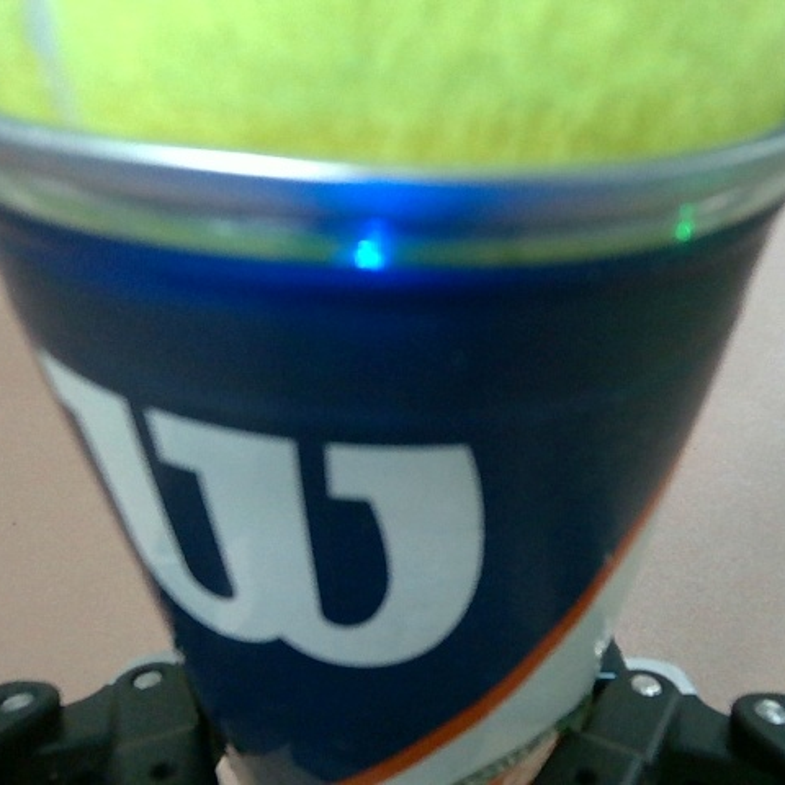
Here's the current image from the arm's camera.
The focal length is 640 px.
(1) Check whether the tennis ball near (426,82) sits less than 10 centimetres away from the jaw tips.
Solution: no
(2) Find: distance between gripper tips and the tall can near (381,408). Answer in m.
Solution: I'd put it at 0.120 metres.
